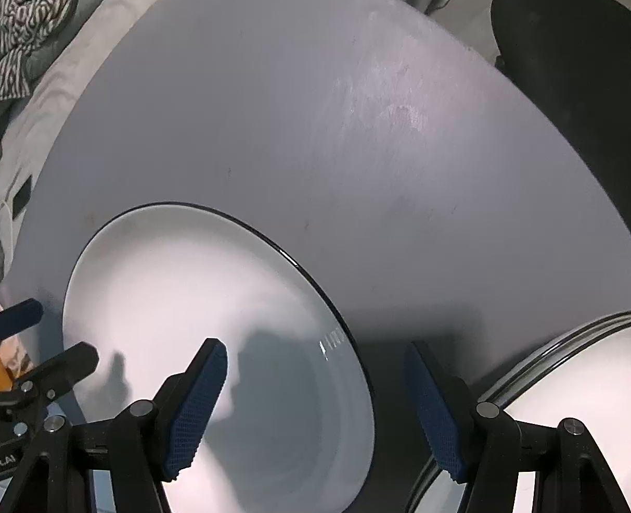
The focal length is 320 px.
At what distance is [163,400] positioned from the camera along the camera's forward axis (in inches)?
3.05

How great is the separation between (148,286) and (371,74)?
14.2cm

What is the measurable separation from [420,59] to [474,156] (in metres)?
0.049

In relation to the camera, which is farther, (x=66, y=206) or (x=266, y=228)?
(x=66, y=206)

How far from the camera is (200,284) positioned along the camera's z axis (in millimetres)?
138

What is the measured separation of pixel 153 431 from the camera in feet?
0.220

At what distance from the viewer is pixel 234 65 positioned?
134mm

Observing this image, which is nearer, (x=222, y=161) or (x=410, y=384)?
(x=410, y=384)

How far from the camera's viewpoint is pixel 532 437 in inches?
2.46

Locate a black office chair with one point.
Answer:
(589, 110)

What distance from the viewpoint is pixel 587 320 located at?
0.338ft

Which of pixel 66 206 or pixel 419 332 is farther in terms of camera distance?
pixel 66 206

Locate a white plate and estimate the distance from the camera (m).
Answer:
(183, 303), 0.142 m

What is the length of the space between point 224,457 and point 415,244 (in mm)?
147

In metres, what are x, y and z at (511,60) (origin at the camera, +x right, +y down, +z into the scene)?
(0.264, -0.267, 0.314)

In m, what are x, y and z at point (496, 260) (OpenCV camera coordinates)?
(0.072, 0.001, 0.113)

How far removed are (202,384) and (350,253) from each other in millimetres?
74

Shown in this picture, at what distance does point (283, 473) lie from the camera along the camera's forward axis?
0.135 meters

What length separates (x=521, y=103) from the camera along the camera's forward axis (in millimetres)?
106

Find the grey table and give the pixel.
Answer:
(329,136)
